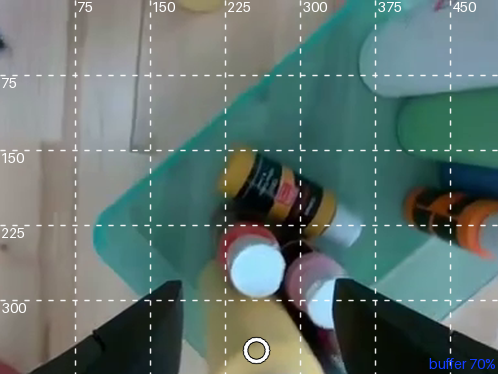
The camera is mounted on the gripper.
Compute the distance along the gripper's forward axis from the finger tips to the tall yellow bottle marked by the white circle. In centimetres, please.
4.8 cm.
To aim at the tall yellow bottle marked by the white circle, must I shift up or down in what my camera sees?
Down.
